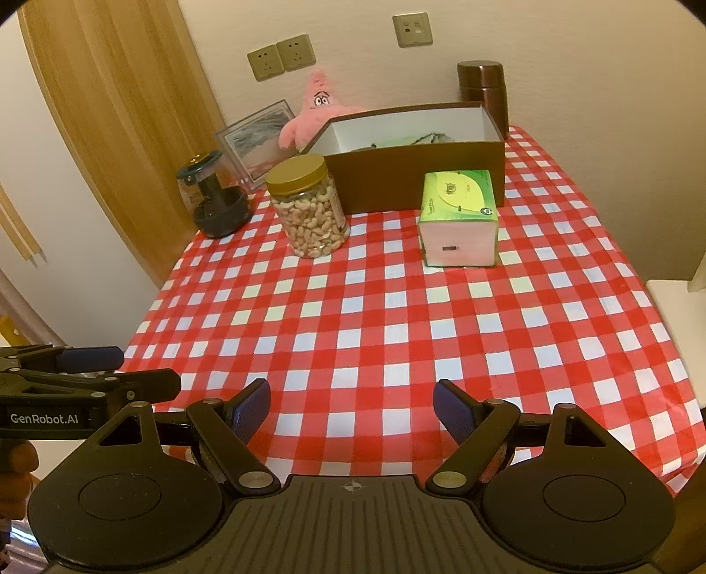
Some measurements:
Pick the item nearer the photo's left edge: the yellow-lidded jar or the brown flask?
the yellow-lidded jar
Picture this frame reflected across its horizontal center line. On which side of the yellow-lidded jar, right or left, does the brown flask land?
right
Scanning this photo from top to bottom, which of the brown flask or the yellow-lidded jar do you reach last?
the yellow-lidded jar
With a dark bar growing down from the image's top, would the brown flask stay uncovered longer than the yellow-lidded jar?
no
